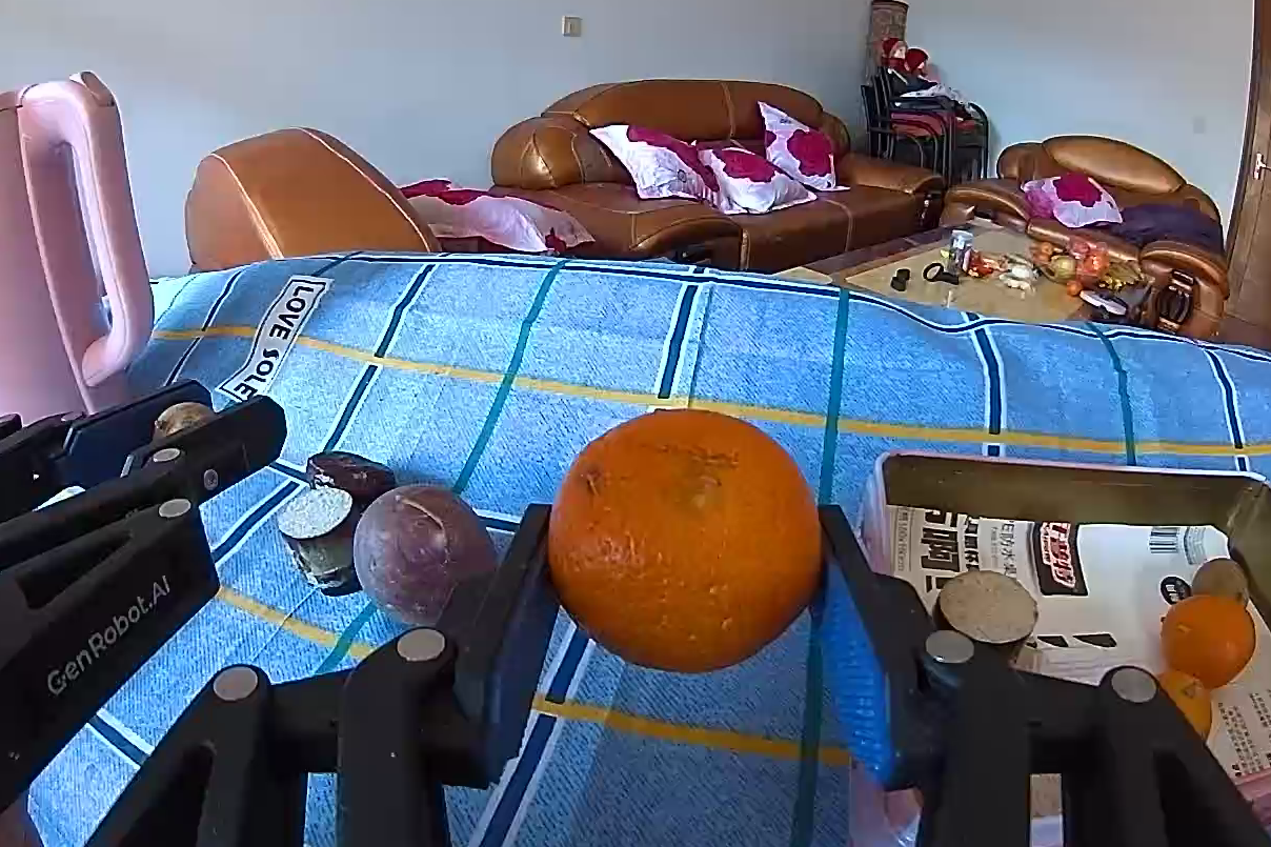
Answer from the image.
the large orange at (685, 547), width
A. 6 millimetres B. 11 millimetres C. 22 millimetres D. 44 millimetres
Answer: D
